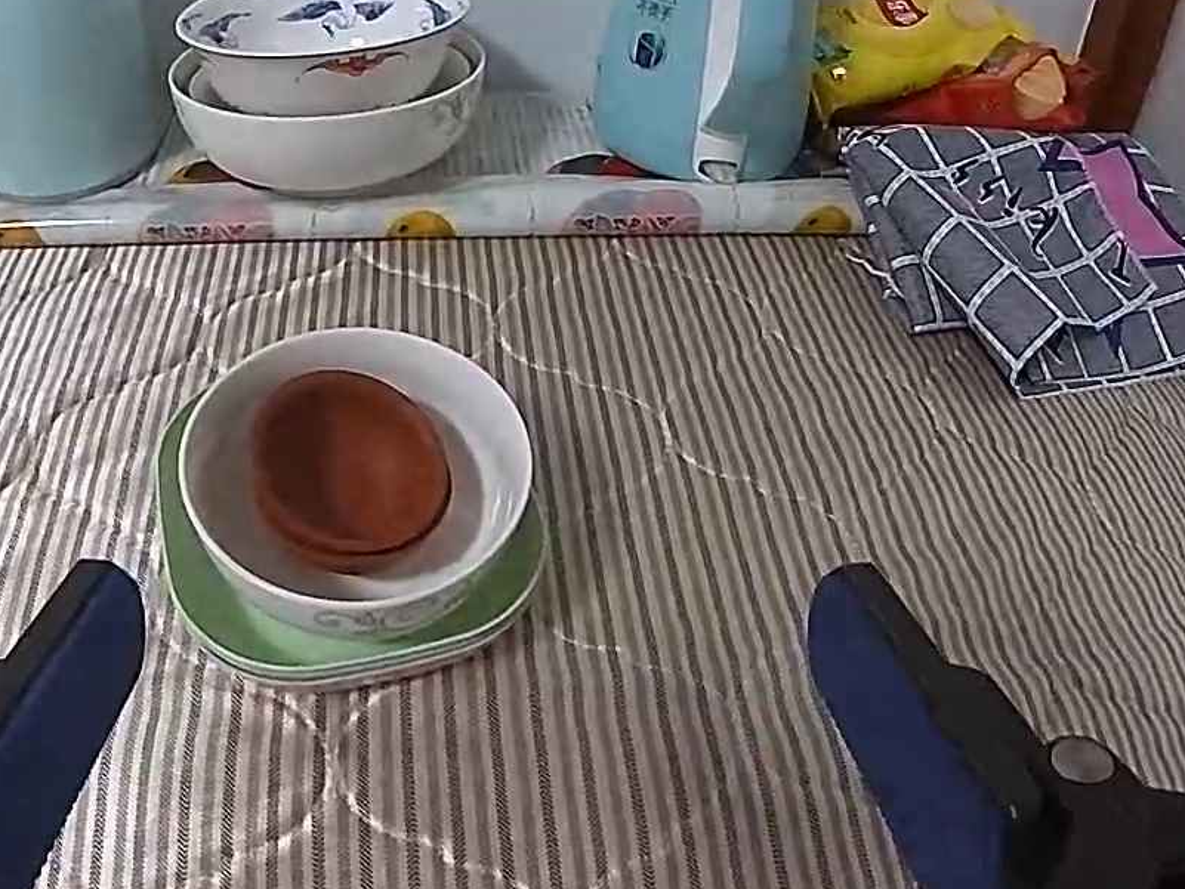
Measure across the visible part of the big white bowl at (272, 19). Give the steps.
True size ~ 14.4 cm
Edges: (199, 52), (454, 31)
Apparent size = sqrt((454 - 199)**2 + (52 - 31)**2) = 256 px
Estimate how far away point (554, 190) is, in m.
0.529
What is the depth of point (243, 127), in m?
0.479
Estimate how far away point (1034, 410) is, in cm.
44.0
